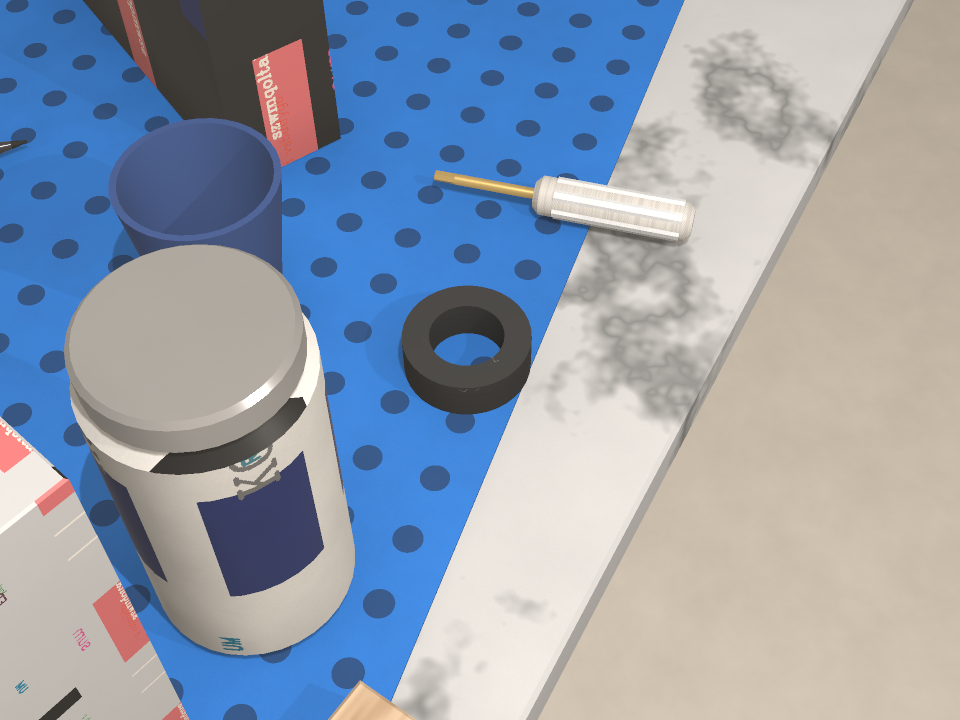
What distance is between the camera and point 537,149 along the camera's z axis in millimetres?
637

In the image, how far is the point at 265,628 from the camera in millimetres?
457

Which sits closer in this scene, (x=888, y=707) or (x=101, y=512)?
(x=101, y=512)

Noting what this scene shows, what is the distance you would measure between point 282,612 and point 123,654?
3.48 inches

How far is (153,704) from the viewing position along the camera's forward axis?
0.402 metres

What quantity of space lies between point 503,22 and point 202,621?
382mm

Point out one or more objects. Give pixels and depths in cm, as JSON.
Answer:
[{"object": "cup", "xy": [201, 189], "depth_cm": 55.7}, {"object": "screwdriver", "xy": [595, 205], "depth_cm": 59.1}]

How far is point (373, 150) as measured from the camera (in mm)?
638

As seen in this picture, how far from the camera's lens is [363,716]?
44.0 centimetres

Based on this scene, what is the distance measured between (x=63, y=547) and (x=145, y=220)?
0.812 ft

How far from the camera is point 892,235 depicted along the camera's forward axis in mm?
1464

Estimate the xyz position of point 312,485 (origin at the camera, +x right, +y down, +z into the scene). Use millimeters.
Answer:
(-54, 40, 413)

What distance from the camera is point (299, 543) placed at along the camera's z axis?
1.402 ft

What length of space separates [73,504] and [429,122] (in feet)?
1.239

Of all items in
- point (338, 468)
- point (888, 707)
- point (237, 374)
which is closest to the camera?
point (237, 374)

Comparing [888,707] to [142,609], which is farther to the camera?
[888,707]

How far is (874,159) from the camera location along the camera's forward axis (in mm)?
1538

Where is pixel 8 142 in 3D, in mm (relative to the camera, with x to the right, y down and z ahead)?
(-231, -107, 632)
